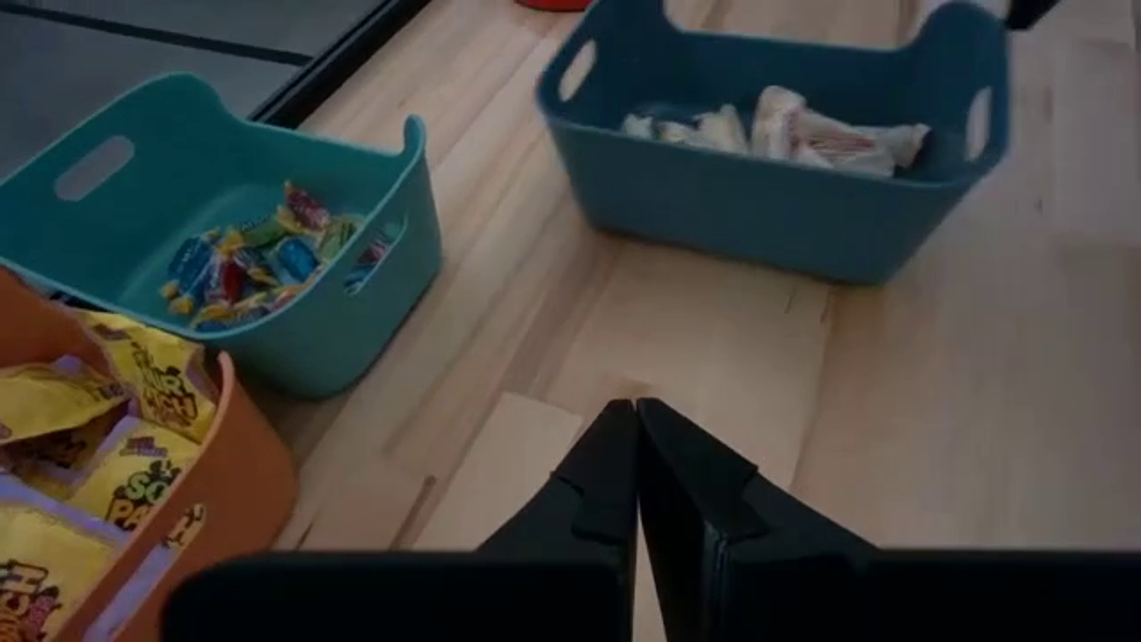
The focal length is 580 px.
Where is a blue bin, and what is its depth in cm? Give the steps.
Pixel: (838, 225)
Endpoints: (555, 140), (1006, 143)
Apparent size = √((1006 - 555)² + (143 - 140)²) = 451 px
Actual size ≈ 18.5 cm
Distance = focal length · actual size / apparent size = 580 · 18.5 / 451 = 23.8 cm
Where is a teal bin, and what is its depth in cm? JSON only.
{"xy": [93, 241], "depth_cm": 31.9}
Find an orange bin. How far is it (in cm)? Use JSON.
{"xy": [239, 480], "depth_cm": 21.1}
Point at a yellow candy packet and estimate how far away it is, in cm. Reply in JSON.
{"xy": [152, 357], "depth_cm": 22.5}
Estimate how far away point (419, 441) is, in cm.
26.8
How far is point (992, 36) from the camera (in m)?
0.264
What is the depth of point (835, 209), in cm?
24.5
